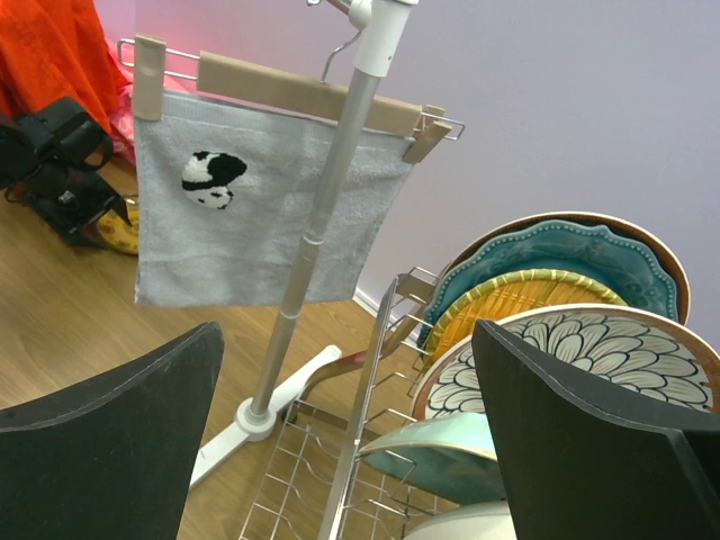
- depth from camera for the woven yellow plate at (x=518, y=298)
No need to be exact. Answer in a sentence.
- The range from the camera to the woven yellow plate at (x=518, y=298) is 0.35m.
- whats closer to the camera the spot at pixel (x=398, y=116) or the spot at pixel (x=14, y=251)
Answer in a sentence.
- Depth-wise, of the spot at pixel (x=398, y=116) and the spot at pixel (x=14, y=251), the nearer is the spot at pixel (x=398, y=116).
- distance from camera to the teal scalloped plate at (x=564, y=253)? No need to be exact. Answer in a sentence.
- Measured from the camera, the teal scalloped plate at (x=564, y=253) is 0.33m away.
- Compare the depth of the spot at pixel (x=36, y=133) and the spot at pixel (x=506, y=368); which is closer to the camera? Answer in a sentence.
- Of the two, the spot at pixel (x=36, y=133) and the spot at pixel (x=506, y=368), the one nearest the camera is the spot at pixel (x=506, y=368).
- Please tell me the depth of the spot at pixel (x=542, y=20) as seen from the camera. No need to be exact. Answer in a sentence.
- The spot at pixel (x=542, y=20) sits 0.54m from the camera.
